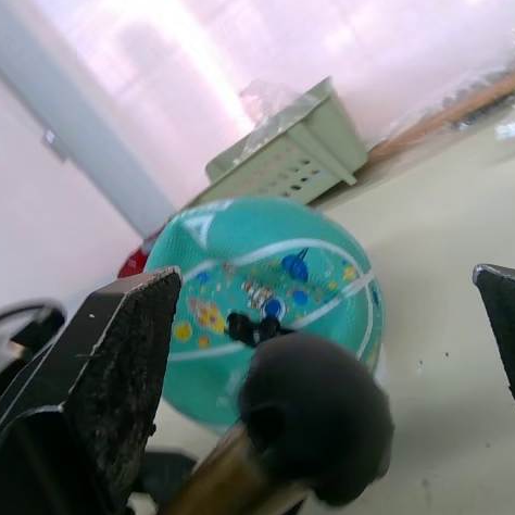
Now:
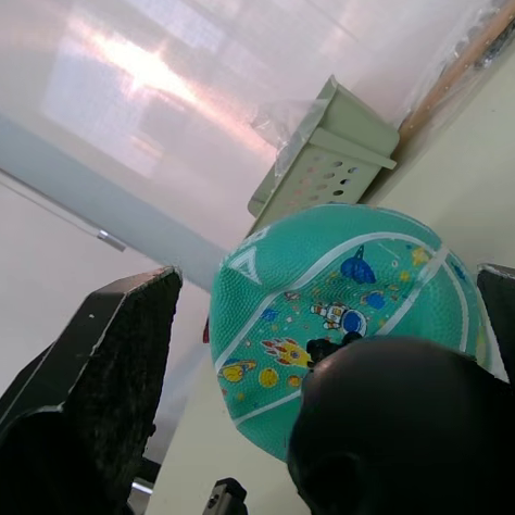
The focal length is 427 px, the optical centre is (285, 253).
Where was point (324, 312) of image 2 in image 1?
[252, 292]
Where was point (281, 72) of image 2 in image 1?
[284, 53]
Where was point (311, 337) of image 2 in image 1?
[233, 309]
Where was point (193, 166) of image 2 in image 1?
[166, 106]
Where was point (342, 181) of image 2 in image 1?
[303, 179]
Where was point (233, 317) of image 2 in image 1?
hidden
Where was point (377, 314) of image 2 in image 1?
[297, 308]
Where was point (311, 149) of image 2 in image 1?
[286, 139]
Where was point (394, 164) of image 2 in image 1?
[354, 181]
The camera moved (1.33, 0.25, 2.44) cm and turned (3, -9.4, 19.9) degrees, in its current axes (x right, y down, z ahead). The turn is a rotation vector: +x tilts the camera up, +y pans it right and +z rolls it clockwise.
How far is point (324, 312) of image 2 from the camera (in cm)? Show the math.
Same point in image 1: (252, 292)
Lens distortion: small
Corrected for the turn = (252, 292) rotated by (-3, 9.4, -19.9) degrees = (340, 311)
Parallax in x = 340 - 324 = 16 px
Pixels from centre = 340 - 285 = 55 px
Depth = (focal length * move right - pixels from centre * move ahead) / parallax = (427 * 1.33 - 55 * 2.44) / 16 = (567.91 - 134.2) / 16 = 433.71 / 16 = 27.1 cm
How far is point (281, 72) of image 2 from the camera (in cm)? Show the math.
Same point in image 1: (284, 53)
Lens distortion: small
Corrected for the turn = (284, 53) rotated by (-3, 9.4, -19.9) degrees = (289, 79)
Parallax in x = 289 - 281 = 8 px, too small to triangulate
Depth by eye ≈ 77.3 cm
